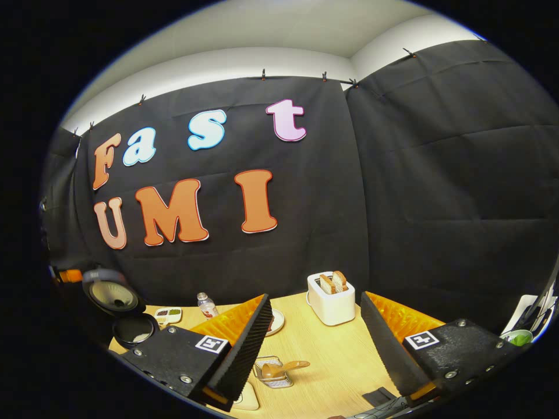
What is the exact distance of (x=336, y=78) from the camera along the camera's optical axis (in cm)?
90.2

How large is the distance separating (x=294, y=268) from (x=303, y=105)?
36.98 inches

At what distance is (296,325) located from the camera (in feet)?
1.842

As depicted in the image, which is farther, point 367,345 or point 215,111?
point 215,111

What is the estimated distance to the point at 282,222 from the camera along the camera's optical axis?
0.843m

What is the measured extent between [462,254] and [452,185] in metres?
0.297

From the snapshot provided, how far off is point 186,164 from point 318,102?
74.9cm

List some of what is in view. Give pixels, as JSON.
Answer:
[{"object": "chopstick holder", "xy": [280, 383]}, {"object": "worktop", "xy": [334, 355]}, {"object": "rice cooker", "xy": [124, 314]}]

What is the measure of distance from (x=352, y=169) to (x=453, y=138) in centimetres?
54.9

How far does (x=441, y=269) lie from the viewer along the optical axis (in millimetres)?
500

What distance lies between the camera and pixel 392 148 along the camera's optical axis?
2.319 feet

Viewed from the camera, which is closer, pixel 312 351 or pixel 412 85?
pixel 312 351

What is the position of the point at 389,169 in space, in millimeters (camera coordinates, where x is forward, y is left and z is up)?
(742, -496, 215)

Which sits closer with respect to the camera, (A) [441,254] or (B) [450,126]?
(B) [450,126]

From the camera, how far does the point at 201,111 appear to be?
2.459ft

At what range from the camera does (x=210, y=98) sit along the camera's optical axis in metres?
0.752

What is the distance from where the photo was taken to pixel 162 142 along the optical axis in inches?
28.75

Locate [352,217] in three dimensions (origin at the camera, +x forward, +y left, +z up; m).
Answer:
(0.906, -0.370, -0.045)
